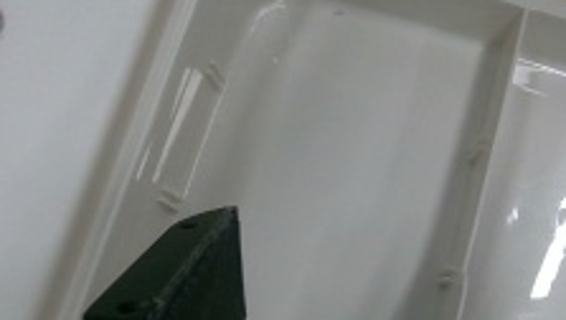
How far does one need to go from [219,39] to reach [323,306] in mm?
83

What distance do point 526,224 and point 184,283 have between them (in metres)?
0.115

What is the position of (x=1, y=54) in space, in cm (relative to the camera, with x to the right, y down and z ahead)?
(-6.9, -2.6, 15.5)

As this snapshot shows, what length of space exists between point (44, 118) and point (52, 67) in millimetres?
14

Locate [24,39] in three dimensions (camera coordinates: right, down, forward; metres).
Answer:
(-0.064, -0.030, 0.156)

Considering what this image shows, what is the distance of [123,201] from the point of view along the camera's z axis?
145 millimetres

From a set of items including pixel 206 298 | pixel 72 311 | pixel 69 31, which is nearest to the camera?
pixel 206 298

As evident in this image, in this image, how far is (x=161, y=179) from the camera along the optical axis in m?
0.156

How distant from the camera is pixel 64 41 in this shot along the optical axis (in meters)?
0.154

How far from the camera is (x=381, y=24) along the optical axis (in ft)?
0.577

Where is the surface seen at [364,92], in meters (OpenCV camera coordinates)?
(0.025, -0.021, 0.171)

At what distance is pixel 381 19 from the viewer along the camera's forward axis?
6.93 inches

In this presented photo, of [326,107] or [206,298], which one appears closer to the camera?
[206,298]

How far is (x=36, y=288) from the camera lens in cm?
13.6

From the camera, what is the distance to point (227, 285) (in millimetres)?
93

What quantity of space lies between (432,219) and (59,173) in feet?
0.323

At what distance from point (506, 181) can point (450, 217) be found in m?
0.021

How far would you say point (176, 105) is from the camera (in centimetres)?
15.8

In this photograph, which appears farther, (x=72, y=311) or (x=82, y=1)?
(x=82, y=1)

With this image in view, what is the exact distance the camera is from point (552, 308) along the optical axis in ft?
0.481

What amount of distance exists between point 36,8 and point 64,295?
7.4 cm

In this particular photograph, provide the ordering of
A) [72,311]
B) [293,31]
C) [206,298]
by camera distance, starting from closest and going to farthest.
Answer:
[206,298], [72,311], [293,31]

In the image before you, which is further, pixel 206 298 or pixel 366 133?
pixel 366 133
